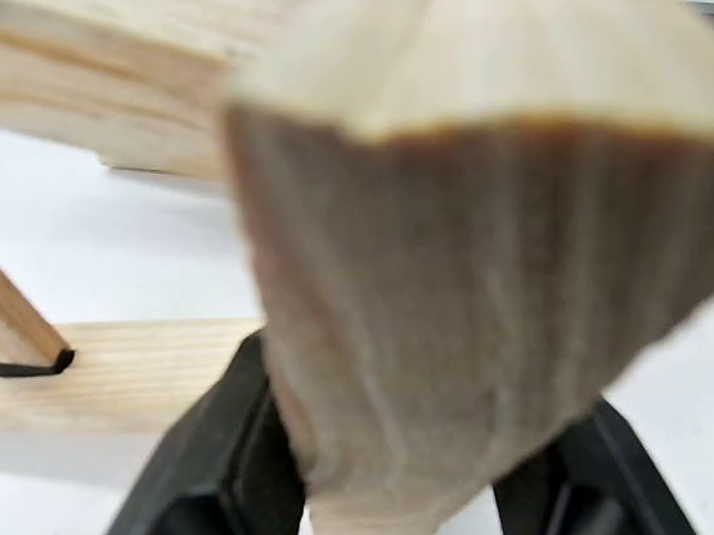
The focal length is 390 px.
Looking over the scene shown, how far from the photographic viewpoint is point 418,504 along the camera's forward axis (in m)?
0.07

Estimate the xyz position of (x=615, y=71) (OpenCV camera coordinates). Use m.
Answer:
(0.022, -0.017, 0.034)

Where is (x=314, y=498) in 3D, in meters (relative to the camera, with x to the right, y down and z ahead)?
(-0.008, 0.043, 0.069)

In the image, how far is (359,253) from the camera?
38mm

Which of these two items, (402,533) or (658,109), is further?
(402,533)

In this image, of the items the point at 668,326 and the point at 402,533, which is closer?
the point at 668,326

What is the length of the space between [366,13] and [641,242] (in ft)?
0.11

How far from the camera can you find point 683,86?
3.3cm

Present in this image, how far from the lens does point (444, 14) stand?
0.130 ft

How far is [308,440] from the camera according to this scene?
5.9cm

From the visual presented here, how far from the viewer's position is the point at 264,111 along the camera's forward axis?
32 mm

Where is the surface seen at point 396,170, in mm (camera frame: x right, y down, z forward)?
(3, -8, 33)

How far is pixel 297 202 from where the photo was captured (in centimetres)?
3.6

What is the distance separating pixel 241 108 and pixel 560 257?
0.100 feet

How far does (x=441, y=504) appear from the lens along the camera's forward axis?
0.07 m

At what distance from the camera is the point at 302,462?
6.3 cm

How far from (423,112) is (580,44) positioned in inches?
0.69

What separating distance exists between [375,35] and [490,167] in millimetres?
18

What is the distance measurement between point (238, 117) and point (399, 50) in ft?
0.05
